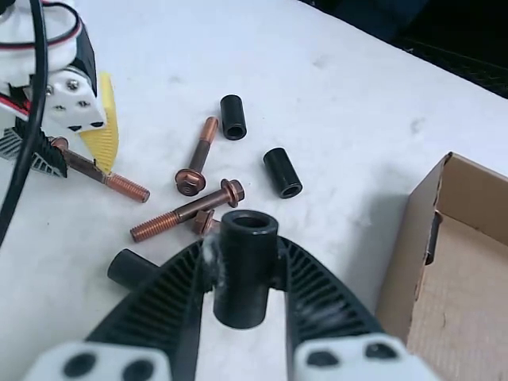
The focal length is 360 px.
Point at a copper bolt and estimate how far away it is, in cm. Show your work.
Position in the image: (230, 194)
Edges: (133, 227), (242, 188)
Apparent size = √((242 - 133)² + (227 - 188)²) = 116 px
Physical size ≈ 7.4 cm
Depth = focal length × physical size / apparent size = 360 × 7.4 / 116 = 23.0 cm
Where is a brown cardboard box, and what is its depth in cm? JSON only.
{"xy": [445, 307], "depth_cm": 23.5}
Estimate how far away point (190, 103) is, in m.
0.304
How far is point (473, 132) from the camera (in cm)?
35.8
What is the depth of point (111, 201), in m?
0.236
